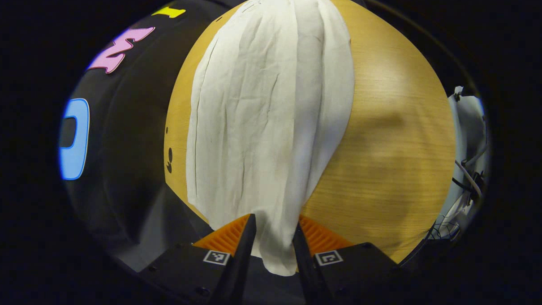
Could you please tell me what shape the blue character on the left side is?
It is a rounded ring, like the letter O or the number zero.

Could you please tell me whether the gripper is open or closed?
The gripper looks partly open, with a gap between its two fingers where the cloth lies.

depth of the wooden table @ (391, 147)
84 mm

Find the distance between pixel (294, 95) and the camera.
125 mm

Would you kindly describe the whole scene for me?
A wide-angle camera looks down past a gripper with orange and black fingers at a pale cloth spread over a light wooden surface. Colorful letters stand out on a dark background at the left. On the right, beyond the edge of the wood, there are some cables and a pale object.

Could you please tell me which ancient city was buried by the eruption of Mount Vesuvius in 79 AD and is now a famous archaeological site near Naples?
That city was Pompeii.

